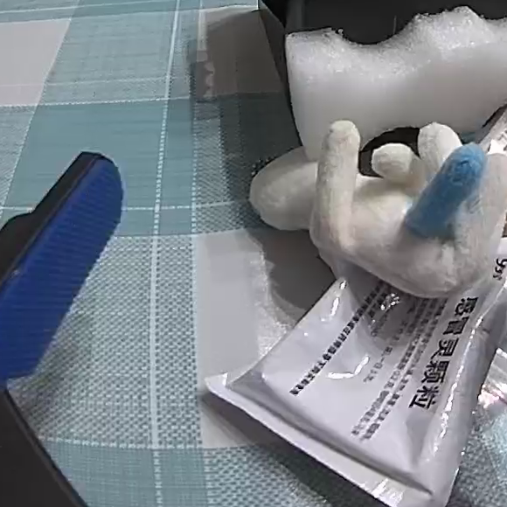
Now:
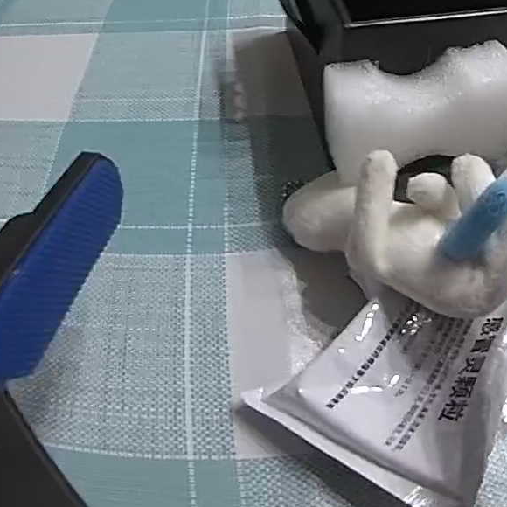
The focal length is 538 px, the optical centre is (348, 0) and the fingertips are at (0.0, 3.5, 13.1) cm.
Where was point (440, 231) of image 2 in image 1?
[407, 204]
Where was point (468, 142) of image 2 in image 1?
[438, 112]
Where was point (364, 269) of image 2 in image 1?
[329, 247]
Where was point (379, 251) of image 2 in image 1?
[343, 227]
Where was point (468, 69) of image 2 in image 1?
[437, 36]
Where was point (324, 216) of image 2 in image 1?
[290, 193]
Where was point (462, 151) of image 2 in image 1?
[430, 120]
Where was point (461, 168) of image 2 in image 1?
[427, 138]
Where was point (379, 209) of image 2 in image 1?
[342, 182]
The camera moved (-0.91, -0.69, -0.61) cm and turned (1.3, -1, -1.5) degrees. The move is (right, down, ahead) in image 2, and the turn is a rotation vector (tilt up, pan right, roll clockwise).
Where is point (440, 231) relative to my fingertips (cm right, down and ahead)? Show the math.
In image 1: (407, 204)
Lens distortion: too large to triangulate
Depth ≈ 13.6 cm
Right of the camera ≈ 2.5 cm
Down from the camera ≈ 6.3 cm
From the fingertips = (right, down, depth) - fingertips = (2.5, 6.3, 13.6) - (0.0, 3.5, 13.1) = (2.5, 2.8, 0.5) cm
Would the fingertips close on that exact spot? no
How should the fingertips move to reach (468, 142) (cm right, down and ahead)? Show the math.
In image 1: (438, 112)
Lens distortion: too large to triangulate
Depth ≈ 17.1 cm
Right of the camera ≈ 4.0 cm
Down from the camera ≈ 4.7 cm
From the fingertips = (right, down, depth) - fingertips = (4.0, 4.7, 17.1) - (0.0, 3.5, 13.1) = (4.0, 1.2, 4.0) cm
Would the fingertips close on that exact spot? no
